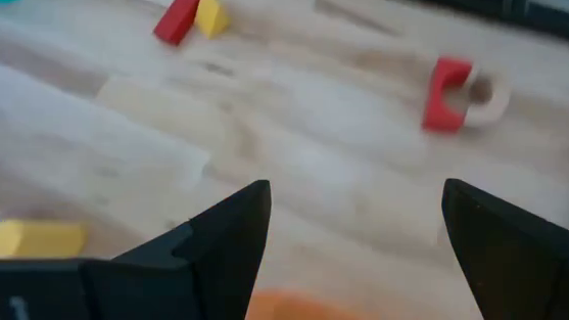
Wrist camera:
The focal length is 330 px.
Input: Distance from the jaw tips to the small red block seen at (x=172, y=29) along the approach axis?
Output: 27.3 centimeters
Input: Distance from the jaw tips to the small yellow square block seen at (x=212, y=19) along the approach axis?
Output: 26.9 centimeters
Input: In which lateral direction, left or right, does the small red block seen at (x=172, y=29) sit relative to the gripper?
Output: left
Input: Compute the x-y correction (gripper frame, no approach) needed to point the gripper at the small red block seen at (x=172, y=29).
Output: left 17.5 centimeters, then up 4.0 centimeters
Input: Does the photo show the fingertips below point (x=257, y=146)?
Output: yes
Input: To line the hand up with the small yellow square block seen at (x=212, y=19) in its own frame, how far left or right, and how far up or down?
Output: left 12.9 centimeters, then up 4.9 centimeters
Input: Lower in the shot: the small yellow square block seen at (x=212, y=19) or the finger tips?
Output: the finger tips
